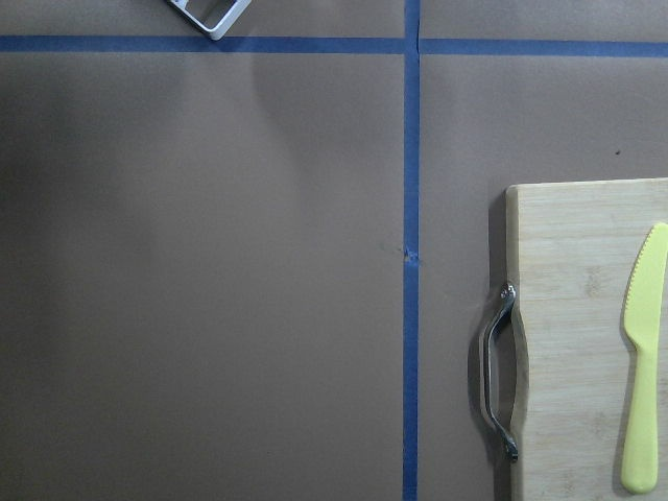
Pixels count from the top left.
In this picture, how far from the camera is point [305, 474], in m?

0.315

In this picture, how far from the camera is point [439, 199], in m?

0.312

In this picture, how far from the camera is point [346, 43], in m?

0.306

In this picture, how far from the camera is point [260, 353], in m?

0.311

In this picture, how far from the camera is point [473, 331], in m?

0.316

In this picture, how far from the camera is point [79, 240], in m?

0.302

Need depth of point [347, 411] from the camera. Answer in m.

0.315

Next, the distance between point [79, 240] and point [473, 331]. Answer in m.

0.256

